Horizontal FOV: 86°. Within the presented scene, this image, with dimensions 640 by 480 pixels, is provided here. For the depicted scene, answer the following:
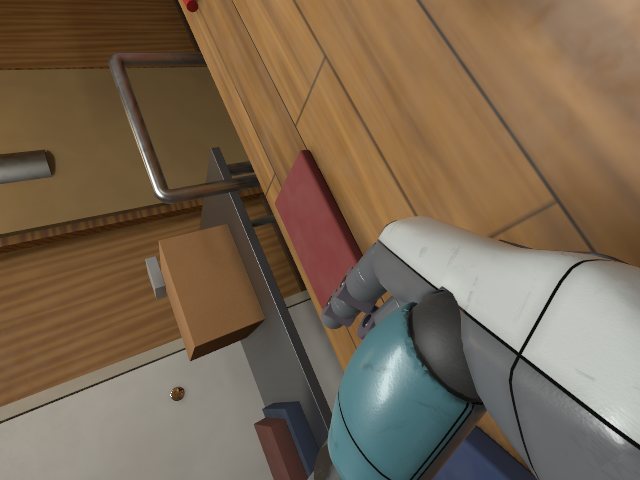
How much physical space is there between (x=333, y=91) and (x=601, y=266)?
42.4 cm

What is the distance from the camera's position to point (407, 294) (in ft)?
0.403

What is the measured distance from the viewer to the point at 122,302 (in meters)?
2.031

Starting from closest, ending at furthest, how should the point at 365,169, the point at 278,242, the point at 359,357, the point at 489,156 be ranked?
the point at 359,357 < the point at 489,156 < the point at 365,169 < the point at 278,242

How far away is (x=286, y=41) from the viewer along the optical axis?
0.507 m

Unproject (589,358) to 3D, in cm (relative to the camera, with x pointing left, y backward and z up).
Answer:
(-4.7, -6.1, -2.1)

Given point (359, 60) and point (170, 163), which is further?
point (170, 163)

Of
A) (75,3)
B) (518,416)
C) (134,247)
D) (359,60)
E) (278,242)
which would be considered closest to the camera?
(518,416)

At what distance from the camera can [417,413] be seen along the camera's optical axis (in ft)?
0.290

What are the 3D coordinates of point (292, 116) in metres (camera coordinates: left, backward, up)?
(0.044, -0.548, 0.196)

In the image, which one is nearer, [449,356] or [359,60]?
[449,356]

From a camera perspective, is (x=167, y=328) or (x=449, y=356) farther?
(x=167, y=328)

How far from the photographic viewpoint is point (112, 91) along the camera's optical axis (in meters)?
2.364

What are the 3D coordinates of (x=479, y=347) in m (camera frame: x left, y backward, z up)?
(-0.036, -0.078, -0.024)

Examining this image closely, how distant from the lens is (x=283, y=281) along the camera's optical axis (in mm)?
2451

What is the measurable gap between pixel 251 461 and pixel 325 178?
72.25 inches

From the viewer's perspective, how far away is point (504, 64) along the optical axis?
0.262 metres

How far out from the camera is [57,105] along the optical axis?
218.1 centimetres

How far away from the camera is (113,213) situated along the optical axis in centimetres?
204.2

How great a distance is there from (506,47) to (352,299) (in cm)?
22.3

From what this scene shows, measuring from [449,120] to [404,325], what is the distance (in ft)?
0.893

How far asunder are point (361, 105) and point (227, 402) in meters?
1.887

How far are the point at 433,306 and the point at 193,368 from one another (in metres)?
2.051
